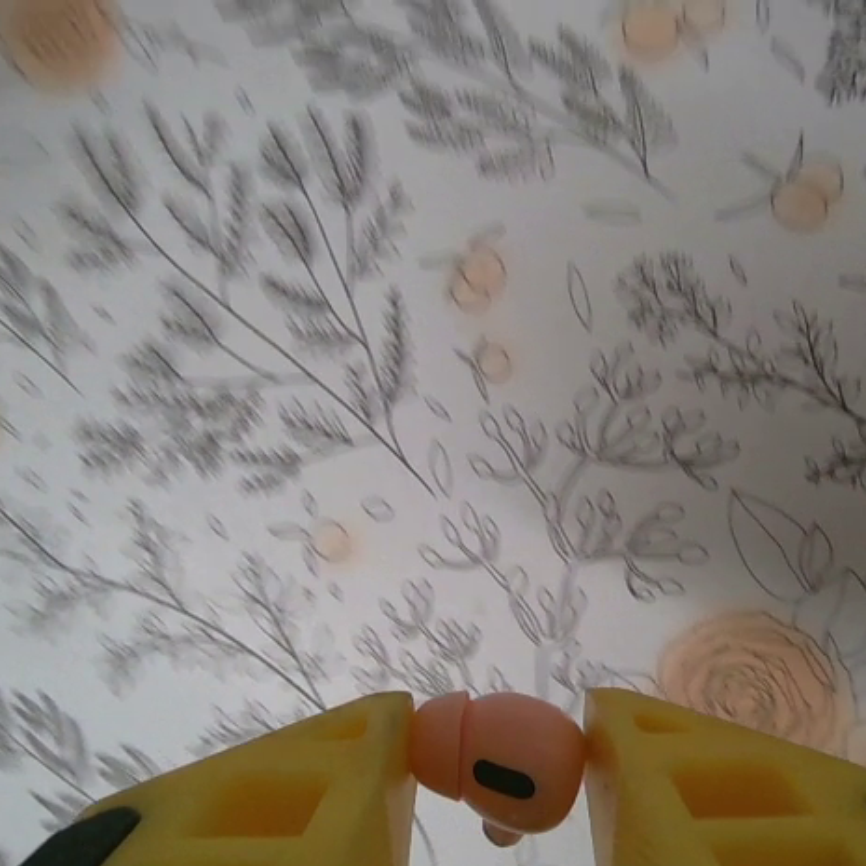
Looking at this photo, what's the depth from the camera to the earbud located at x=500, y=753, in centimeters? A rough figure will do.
About 9 cm
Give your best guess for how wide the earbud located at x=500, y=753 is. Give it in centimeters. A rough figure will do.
About 2 cm
